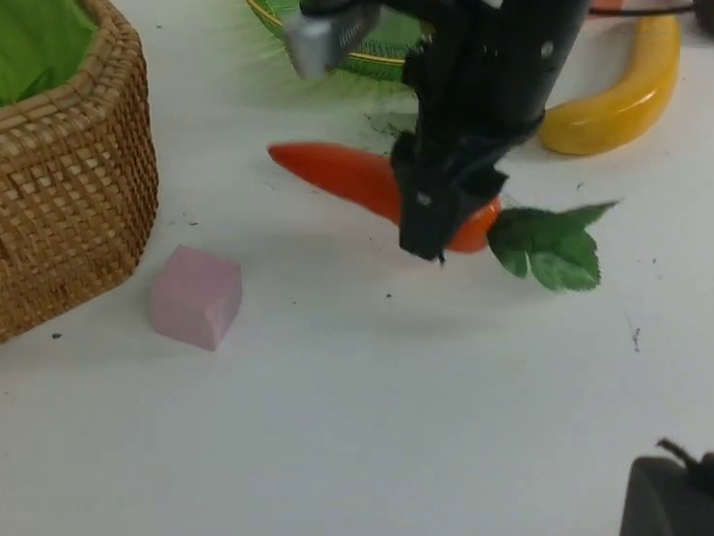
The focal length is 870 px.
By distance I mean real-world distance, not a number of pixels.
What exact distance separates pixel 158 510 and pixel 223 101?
0.292 metres

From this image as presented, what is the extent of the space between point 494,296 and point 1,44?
1.006ft

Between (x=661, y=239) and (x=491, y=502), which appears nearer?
(x=491, y=502)

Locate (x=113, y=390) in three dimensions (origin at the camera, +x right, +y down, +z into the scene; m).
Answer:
(-0.120, 0.061, 0.428)

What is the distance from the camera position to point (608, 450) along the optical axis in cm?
43.2

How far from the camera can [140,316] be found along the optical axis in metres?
0.458

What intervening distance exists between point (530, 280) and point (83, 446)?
25.8 centimetres

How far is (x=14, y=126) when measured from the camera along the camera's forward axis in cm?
37.3

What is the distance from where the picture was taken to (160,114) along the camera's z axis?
57.1cm

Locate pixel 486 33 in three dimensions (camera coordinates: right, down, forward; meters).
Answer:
(0.054, -0.098, 0.368)

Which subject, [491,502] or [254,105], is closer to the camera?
[491,502]

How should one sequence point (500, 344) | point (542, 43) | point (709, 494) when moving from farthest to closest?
1. point (500, 344)
2. point (542, 43)
3. point (709, 494)

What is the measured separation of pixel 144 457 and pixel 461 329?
0.180 meters

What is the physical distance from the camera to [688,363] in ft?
1.534

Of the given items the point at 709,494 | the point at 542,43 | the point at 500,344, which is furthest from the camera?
the point at 500,344

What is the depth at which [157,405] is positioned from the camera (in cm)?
42.5

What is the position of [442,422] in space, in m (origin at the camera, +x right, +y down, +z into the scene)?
(0.043, 0.078, 0.439)

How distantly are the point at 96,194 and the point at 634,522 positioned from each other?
13.82 inches

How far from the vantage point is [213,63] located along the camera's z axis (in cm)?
60.9

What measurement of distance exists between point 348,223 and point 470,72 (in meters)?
0.157

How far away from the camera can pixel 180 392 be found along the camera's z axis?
43.1 centimetres

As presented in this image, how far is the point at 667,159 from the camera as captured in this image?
574mm
